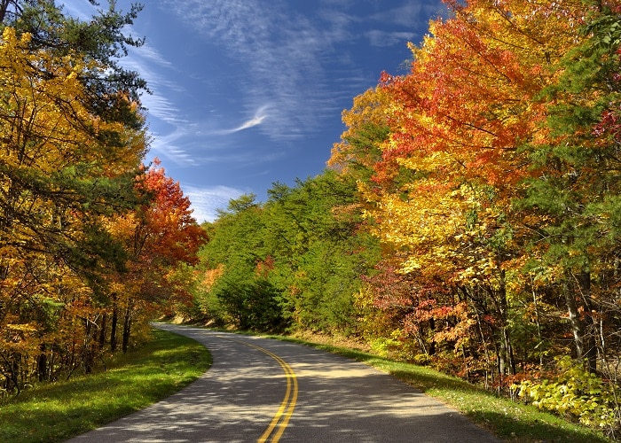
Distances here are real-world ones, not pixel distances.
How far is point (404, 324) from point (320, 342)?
41.8 feet

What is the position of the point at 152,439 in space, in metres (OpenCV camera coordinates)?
(-2.98, 4.09, 7.26)

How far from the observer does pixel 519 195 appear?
10.4m

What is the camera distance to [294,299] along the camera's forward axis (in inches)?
1455

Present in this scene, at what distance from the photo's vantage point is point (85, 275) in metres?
8.56

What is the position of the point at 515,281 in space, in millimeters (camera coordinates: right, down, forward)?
(6642, 1937, 12492)

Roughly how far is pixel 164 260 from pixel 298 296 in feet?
56.2

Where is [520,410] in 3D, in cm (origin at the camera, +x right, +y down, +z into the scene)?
(493, 445, 907)

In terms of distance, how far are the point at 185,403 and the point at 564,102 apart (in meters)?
12.0

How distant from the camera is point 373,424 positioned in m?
8.02

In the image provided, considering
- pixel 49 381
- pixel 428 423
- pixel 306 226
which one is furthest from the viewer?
pixel 306 226

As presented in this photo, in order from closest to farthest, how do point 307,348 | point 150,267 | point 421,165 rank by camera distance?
1. point 421,165
2. point 150,267
3. point 307,348

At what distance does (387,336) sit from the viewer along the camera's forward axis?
920 inches

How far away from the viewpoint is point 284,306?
1531 inches

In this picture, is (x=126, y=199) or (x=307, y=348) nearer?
(x=126, y=199)

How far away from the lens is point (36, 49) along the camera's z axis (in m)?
10.5

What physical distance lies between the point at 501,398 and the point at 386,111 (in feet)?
32.2

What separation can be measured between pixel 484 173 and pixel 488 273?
3.20m

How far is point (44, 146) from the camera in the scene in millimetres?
11570

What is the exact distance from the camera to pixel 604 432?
1012cm

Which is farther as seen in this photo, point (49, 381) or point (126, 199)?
point (49, 381)

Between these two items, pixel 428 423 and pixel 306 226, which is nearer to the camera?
pixel 428 423

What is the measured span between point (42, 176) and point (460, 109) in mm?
9425
